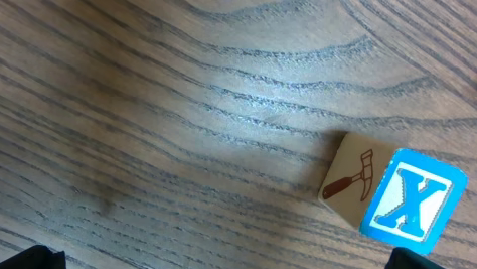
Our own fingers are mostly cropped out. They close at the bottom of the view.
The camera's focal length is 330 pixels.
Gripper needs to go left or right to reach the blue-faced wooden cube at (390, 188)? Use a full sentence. To center on the blue-faced wooden cube at (390, 188), the arm must translate right.
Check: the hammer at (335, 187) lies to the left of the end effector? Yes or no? No
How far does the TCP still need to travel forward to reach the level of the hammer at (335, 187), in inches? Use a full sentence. Projected onto the approach axis, the distance from the fingertips to the hammer at (335, 187) comes to 1.4 inches.
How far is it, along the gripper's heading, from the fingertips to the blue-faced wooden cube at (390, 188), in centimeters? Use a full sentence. Moving straight along its axis, the tool tip reaches the level of the blue-faced wooden cube at (390, 188) after 1.8 centimeters.
